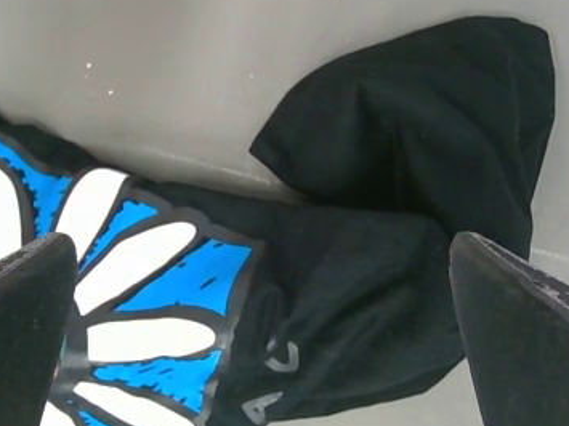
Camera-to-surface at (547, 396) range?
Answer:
about 102 millimeters
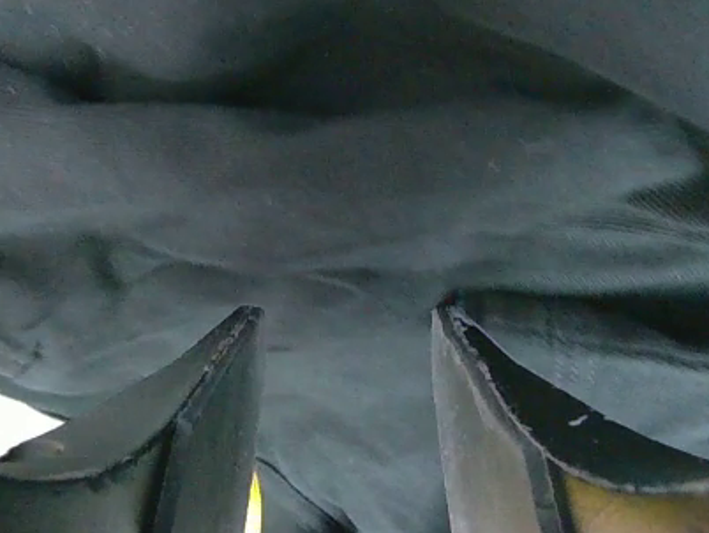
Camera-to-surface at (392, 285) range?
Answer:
about 149 millimeters
